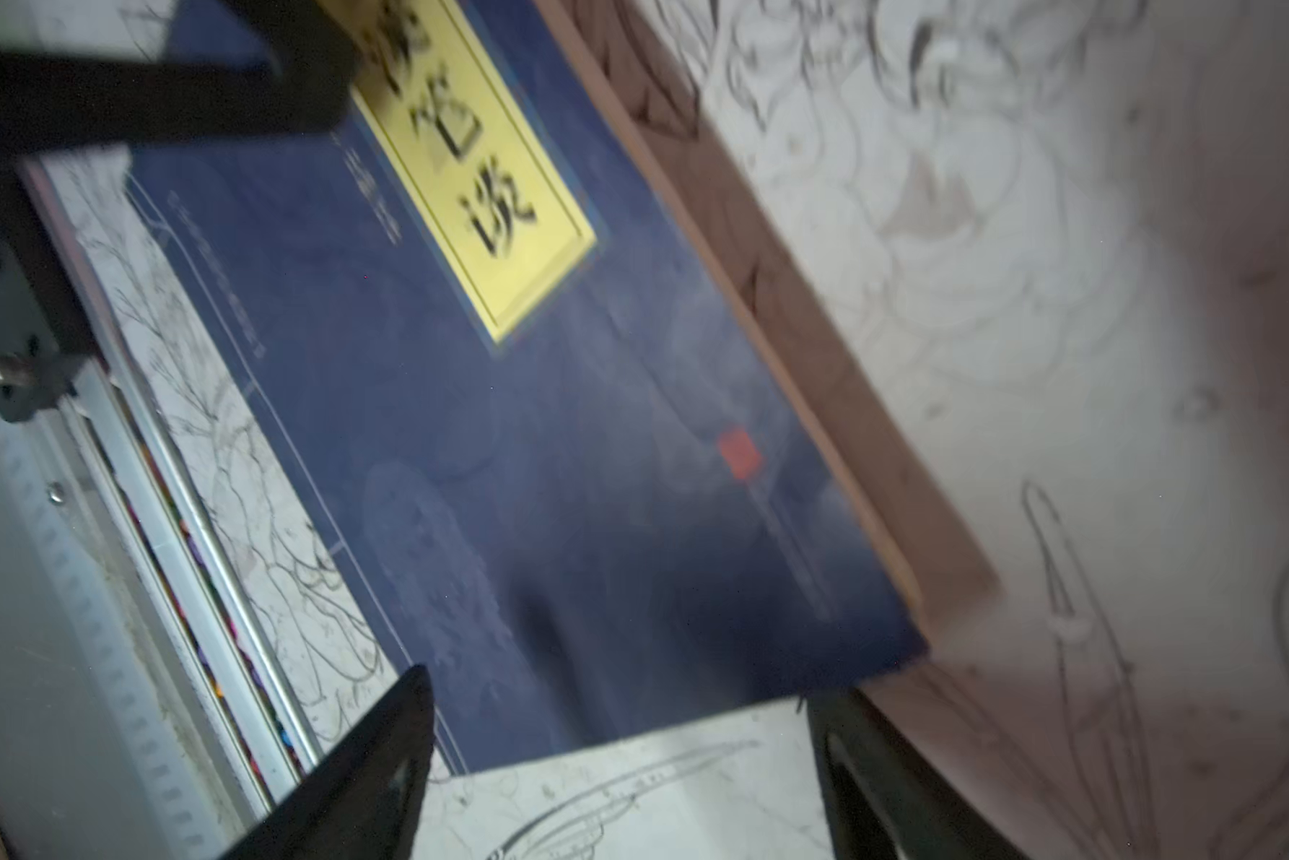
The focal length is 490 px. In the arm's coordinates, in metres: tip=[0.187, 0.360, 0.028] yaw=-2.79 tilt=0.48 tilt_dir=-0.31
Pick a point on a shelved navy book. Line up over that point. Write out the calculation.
Shelved navy book: pixel (564, 482)
Going straight down, the gripper lands at: (617, 682)
Gap right in the picture ≈ -0.012 m
Gap up in the picture ≈ 0.037 m
Picture right, in the arm's axes = (cos(yaw), sin(yaw)) = (cos(-2.79), sin(-2.79)) = (-0.939, -0.344)
Picture up, in the arm's axes = (-sin(yaw), cos(yaw)) = (0.344, -0.939)
Move = gap right × picture right + gap up × picture up = -0.012 × (-0.939, -0.344) + 0.037 × (0.344, -0.939) = (0.024, -0.031) m
Target = tip + move = (0.187, 0.360) + (0.024, -0.031) = (0.211, 0.329) m
Distance to move = √(0.024² + (-0.031)²) = 0.039 m
Lined up before the move (within 0.02 m)? 0.039 ≥ 0.02, so no
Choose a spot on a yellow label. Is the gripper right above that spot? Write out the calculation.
Yellow label: pixel (468, 157)
Going straight down, the gripper lands at: (617, 682)
Gap right in the picture ≈ -0.029 m
Gap up in the picture ≈ 0.094 m
Picture right, in the arm's axes = (cos(yaw), sin(yaw)) = (cos(-2.79), sin(-2.79)) = (-0.939, -0.344)
Picture up, in the arm's axes = (-sin(yaw), cos(yaw)) = (0.344, -0.939)
Move = gap right × picture right + gap up × picture up = -0.029 × (-0.939, -0.344) + 0.094 × (0.344, -0.939) = (0.060, -0.078) m
Target = tip + move = (0.187, 0.360) + (0.060, -0.078) = (0.247, 0.282) m
Distance to move = √(0.060² + (-0.078)²) = 0.098 m
Lined up (within 0.02 m)? 0.098 ≥ 0.02, so no
